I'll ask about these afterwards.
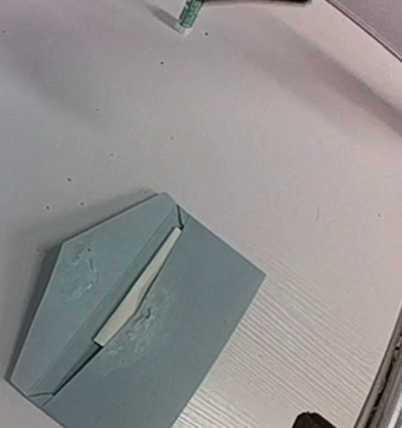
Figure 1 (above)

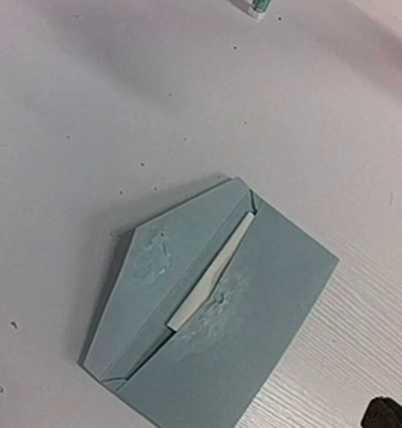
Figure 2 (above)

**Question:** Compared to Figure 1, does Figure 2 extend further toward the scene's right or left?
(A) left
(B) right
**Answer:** (A)

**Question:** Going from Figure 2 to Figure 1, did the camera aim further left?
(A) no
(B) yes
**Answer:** (A)

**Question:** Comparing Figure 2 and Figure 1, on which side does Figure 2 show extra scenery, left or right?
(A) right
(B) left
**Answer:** (B)

